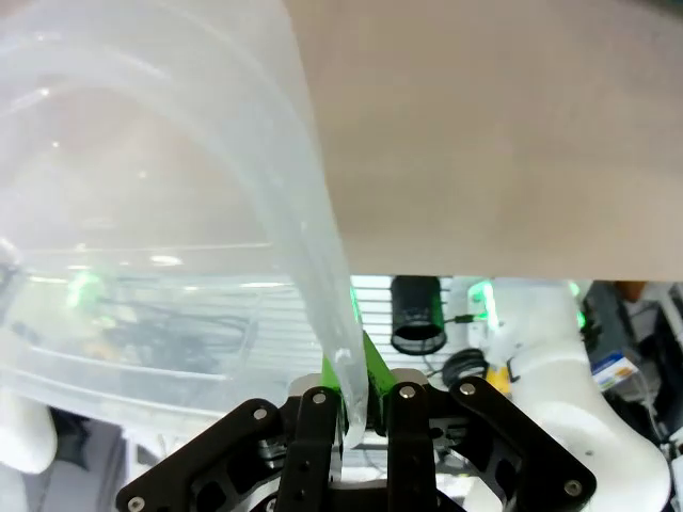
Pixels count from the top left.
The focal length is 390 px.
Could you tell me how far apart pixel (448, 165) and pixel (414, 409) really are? Approx. 9.0 inches.
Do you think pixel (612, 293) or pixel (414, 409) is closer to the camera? Pixel (414, 409).
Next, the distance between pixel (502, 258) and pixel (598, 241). Approx. 4.1 inches.
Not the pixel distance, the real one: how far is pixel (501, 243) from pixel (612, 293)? Approx. 61.5 inches.
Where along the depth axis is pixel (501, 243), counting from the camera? Approx. 13.2 inches.
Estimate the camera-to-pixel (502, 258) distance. Approx. 13.7 inches.
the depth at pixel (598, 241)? Approx. 12.7 inches.
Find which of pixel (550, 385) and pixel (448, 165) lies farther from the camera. Pixel (550, 385).
